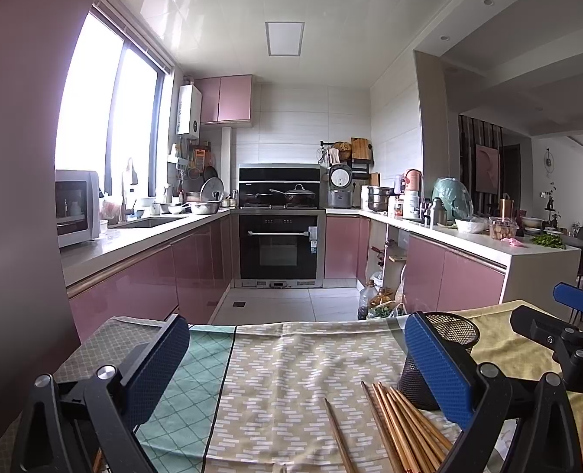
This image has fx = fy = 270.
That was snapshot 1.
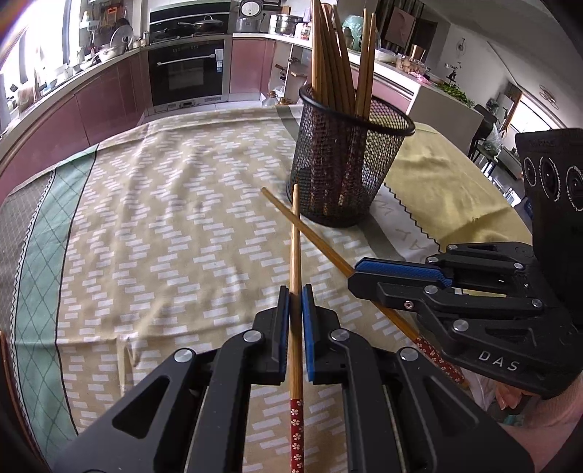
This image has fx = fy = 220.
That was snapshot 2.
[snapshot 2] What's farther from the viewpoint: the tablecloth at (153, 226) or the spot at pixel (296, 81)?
The spot at pixel (296, 81)
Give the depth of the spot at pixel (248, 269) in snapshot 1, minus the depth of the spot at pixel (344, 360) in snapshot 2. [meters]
2.52 m
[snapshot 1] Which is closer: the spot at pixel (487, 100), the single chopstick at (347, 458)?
The single chopstick at (347, 458)
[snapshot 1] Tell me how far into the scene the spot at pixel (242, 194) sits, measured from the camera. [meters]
2.84 m
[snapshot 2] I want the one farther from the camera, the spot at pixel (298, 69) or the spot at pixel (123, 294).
The spot at pixel (298, 69)
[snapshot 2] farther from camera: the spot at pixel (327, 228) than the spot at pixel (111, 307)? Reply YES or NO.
YES
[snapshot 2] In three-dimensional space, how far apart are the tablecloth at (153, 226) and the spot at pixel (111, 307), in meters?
0.08 m
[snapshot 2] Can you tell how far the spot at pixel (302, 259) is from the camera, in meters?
0.16 m
